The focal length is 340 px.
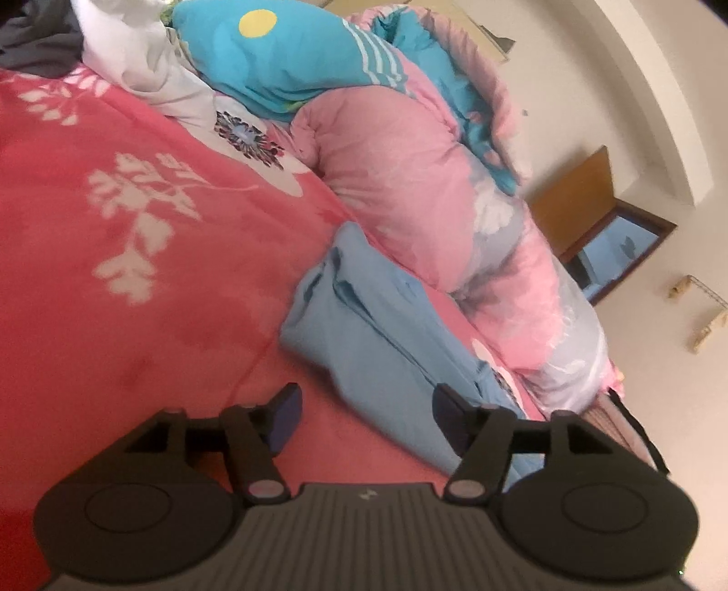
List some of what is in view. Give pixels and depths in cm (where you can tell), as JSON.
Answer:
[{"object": "red flowered blanket", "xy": [113, 254], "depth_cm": 11.3}, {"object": "light blue garment", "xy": [382, 328]}, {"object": "wooden cabinet", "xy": [578, 199], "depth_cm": 221.4}]

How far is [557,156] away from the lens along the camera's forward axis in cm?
227.5

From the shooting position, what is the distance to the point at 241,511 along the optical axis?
0.05 m

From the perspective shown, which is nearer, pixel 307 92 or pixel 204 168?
pixel 204 168

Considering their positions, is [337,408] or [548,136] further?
[548,136]

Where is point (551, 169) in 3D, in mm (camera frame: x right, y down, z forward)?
(1535, -1175, 2338)

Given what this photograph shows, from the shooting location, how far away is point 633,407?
1336 mm

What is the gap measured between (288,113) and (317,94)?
5.4 cm

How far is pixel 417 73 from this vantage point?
1.501ft

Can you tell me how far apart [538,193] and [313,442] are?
2633mm

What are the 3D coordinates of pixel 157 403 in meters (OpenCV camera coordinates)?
(-0.071, 0.032, 0.097)

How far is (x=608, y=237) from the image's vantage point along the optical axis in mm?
2489

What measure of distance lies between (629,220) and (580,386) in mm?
2612

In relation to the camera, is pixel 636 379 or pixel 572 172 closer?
pixel 636 379

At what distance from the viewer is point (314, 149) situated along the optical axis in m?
0.48

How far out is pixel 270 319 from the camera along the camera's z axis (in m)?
0.18

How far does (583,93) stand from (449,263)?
8.944 ft

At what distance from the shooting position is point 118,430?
0.08m
